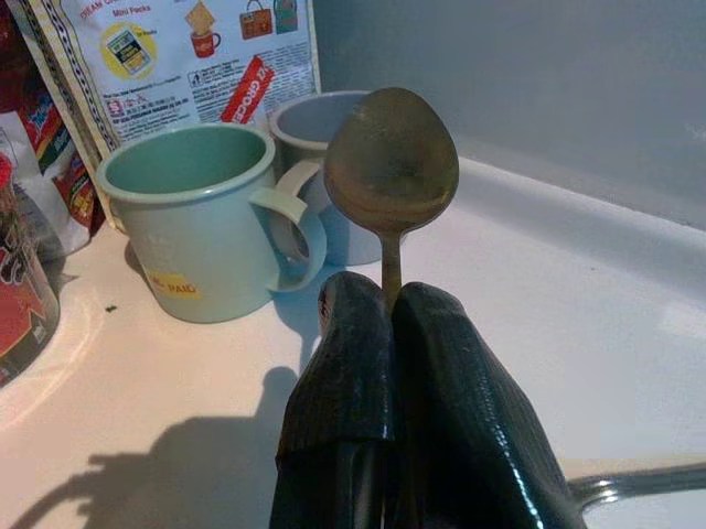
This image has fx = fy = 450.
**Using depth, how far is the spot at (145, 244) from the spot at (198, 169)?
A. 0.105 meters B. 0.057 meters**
B

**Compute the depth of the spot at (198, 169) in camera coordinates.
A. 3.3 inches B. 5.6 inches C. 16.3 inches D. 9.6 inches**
D

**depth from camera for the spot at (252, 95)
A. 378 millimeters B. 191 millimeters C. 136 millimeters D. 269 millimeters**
D

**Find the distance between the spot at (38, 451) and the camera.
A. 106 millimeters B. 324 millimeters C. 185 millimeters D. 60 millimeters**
C

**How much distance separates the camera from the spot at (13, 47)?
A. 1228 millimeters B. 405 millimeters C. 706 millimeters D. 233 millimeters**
D

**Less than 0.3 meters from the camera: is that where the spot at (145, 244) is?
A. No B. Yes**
B

